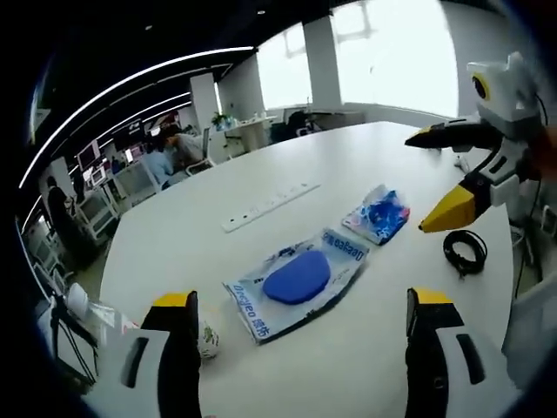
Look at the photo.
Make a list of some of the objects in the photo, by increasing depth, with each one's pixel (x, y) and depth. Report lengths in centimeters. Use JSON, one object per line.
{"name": "white blue plastic packet", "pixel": [266, 320], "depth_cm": 21.9}
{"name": "blue oval object", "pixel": [307, 274], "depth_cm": 26.7}
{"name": "white blue plastic packet", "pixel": [382, 212], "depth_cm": 35.6}
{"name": "white power strip", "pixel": [279, 198], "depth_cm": 49.3}
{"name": "office chair", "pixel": [205, 163], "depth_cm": 190.3}
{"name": "green potted plant", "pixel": [220, 121], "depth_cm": 271.4}

